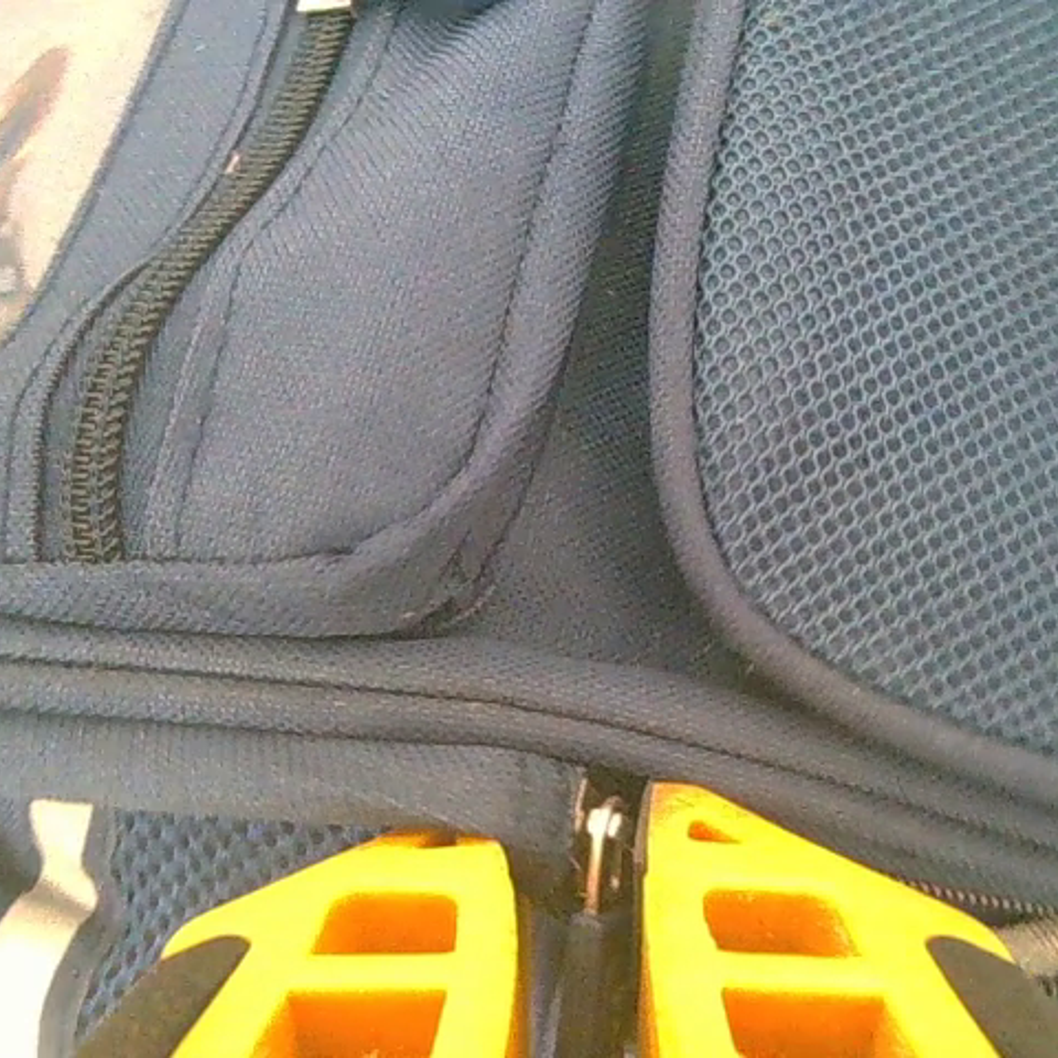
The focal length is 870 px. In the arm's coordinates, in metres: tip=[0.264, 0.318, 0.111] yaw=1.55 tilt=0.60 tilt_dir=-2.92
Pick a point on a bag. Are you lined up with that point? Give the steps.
Bag: at (516, 408)
Going straight down, the gripper lands at: (589, 836)
Offset right in the picture ~ -0.009 m
Offset up in the picture ~ 0.048 m
Picture right, in the arm's axes = (cos(yaw), sin(yaw)) = (cos(1.55), sin(1.55)) = (0.021, 1.000)
Picture up, in the arm's axes = (-sin(yaw), cos(yaw)) = (-1.000, 0.021)
Move = offset right * picture right + offset up * picture up = -0.009 * (0.021, 1.000) + 0.048 * (-1.000, 0.021) = (-0.048, -0.008) m
Goal = tip + move = (0.264, 0.318) + (-0.048, -0.008) = (0.216, 0.310) m
Length of the move = sqrt((-0.048)**2 + (-0.008)**2) = 0.049 m
Lined up (within 0.02 m)? 0.049 >= 0.02, so no
